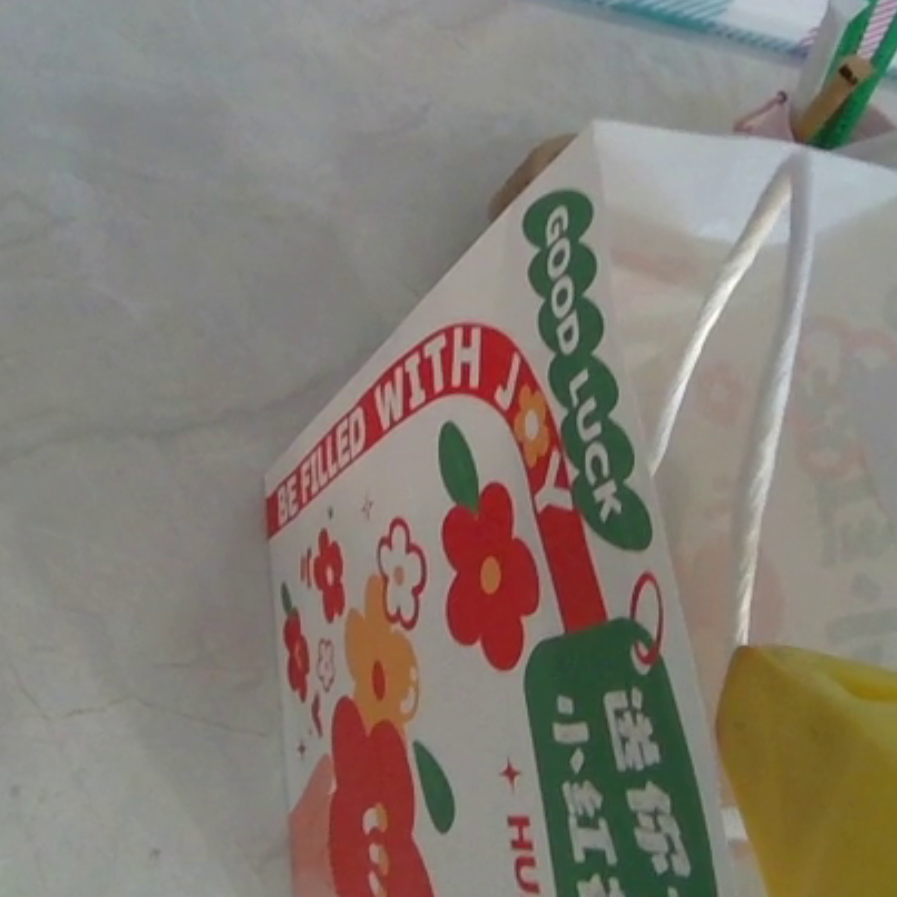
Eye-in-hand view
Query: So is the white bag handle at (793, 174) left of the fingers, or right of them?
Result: Easy: right.
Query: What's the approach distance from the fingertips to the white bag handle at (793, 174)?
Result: Around 14.6cm to go.
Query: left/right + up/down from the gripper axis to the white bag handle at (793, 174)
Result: Go 11.6cm to the right and 2.1cm up.
